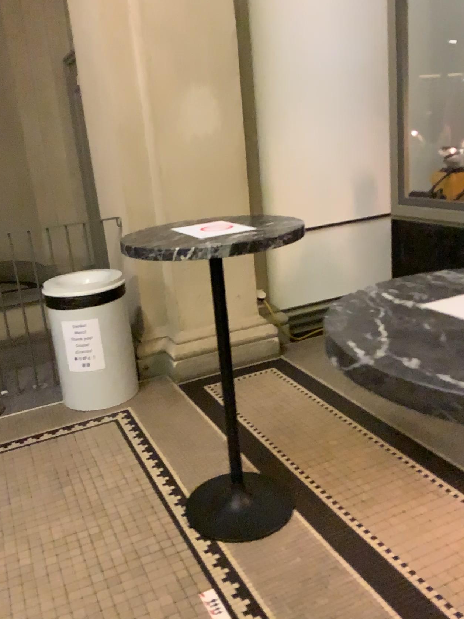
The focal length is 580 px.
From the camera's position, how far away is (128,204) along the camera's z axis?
3504 millimetres

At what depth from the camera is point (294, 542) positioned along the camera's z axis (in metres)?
2.11

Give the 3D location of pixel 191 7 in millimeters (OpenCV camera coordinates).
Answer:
(-222, -1675, 3178)

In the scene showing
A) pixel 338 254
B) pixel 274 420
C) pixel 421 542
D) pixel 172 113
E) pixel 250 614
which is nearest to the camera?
pixel 250 614

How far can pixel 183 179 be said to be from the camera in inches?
133

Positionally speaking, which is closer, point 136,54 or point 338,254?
point 136,54

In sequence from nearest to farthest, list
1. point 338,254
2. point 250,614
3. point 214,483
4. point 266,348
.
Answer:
1. point 250,614
2. point 214,483
3. point 266,348
4. point 338,254

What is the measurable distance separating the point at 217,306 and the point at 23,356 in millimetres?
1841

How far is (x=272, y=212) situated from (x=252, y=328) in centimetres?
82

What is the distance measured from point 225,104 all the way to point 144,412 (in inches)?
72.1

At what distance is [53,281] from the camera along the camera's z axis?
3206mm

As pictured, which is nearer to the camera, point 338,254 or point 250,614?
point 250,614

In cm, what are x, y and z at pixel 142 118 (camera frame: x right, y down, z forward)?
(-50, -107, 322)

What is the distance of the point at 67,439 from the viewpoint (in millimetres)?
3002

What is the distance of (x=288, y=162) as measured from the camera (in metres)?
3.94

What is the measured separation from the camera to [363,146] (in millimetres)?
4172

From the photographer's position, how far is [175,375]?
143 inches

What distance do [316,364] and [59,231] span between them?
1.79m

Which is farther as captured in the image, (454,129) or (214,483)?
(454,129)

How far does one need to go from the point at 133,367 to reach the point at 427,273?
2.75 meters

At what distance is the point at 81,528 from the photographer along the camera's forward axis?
7.50 ft

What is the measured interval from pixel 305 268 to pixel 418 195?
4.22ft

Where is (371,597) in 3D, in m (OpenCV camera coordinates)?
(0.43, 0.89, 1.84)
